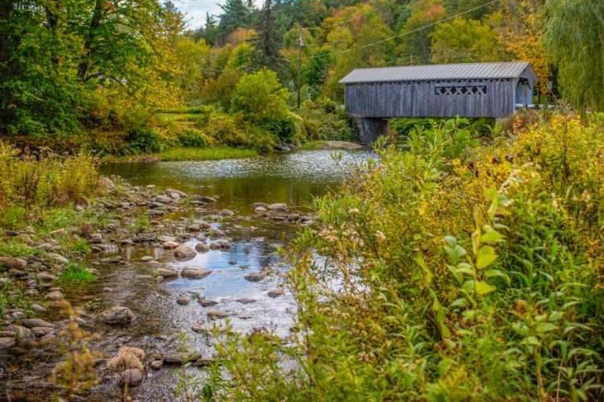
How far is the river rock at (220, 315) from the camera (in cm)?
552.0
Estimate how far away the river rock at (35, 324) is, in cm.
498.0
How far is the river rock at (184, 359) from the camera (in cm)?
443.8
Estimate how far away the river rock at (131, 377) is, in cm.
407.8
